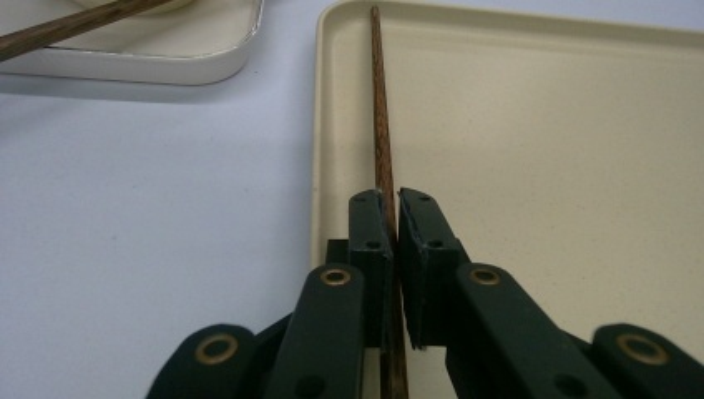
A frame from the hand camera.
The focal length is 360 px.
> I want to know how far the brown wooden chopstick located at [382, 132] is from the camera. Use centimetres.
14.4 cm.
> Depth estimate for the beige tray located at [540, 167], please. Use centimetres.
15.4 cm.
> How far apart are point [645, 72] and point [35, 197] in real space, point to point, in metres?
0.303 m.
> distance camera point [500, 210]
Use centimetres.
13.8 cm.
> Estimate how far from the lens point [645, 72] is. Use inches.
8.3 in.
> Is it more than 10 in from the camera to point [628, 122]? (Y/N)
N.
